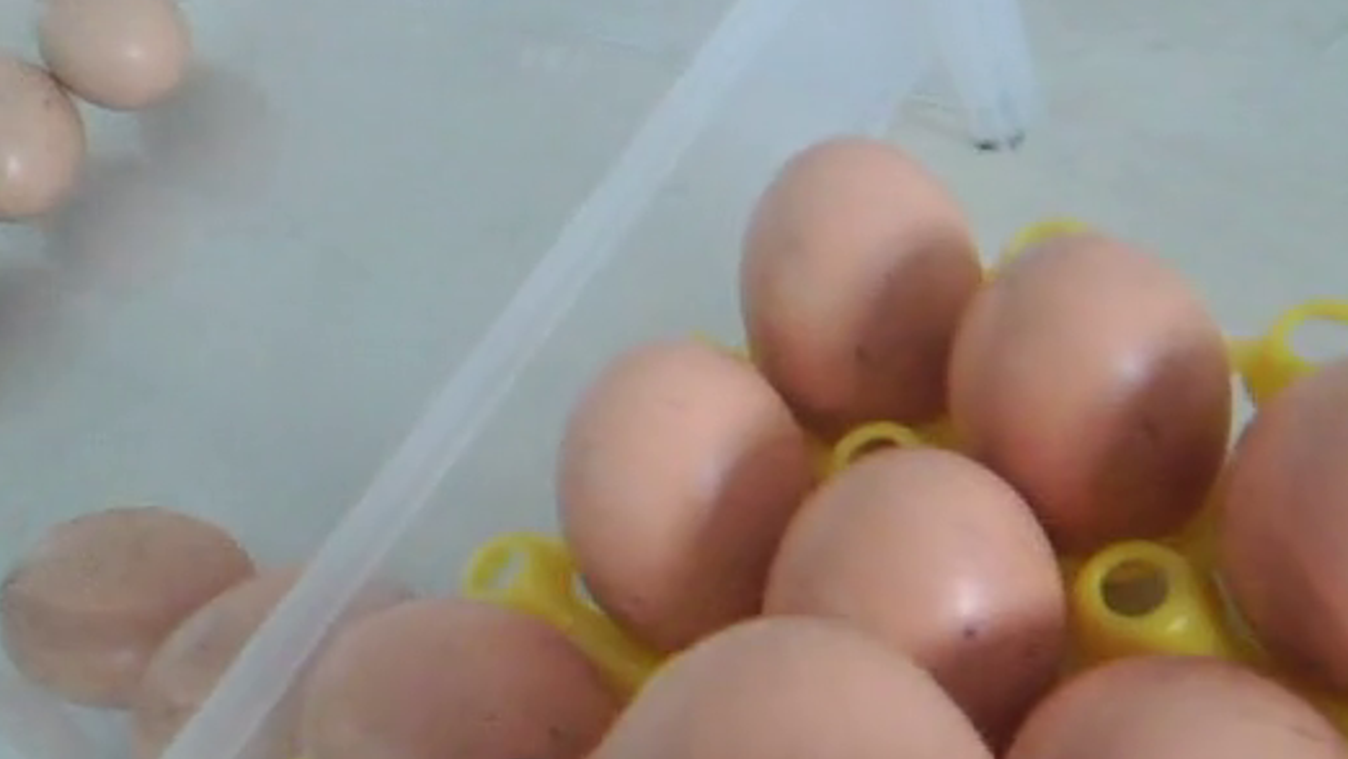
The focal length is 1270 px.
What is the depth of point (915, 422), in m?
0.210
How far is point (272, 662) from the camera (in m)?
0.202
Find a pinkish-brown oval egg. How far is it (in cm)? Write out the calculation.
Location: (920, 548)
Endpoints: (808, 500), (1062, 650)
Apparent span = √((1062 - 808)² + (650 - 500)²) = 295 px
Actual span ≈ 3.9 cm
Depth = focal length × actual span / apparent span = 1270 × 3.9 / 295 = 16.8 cm
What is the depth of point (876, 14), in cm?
26.9
